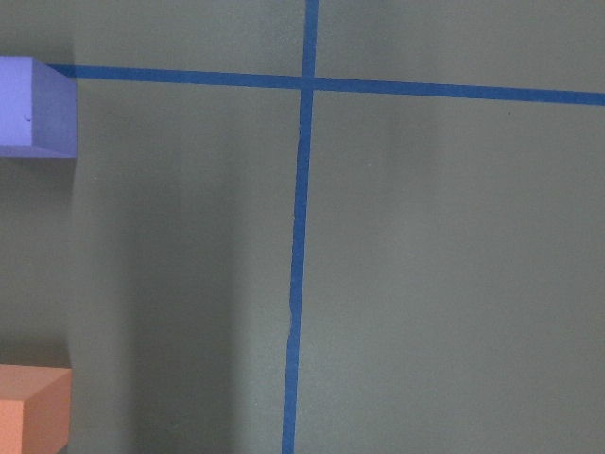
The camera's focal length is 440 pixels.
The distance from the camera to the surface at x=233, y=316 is 0.353m.
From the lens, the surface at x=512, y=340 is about 0.356m away.
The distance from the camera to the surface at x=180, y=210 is 0.351m.
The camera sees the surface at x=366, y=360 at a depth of 0.355m.
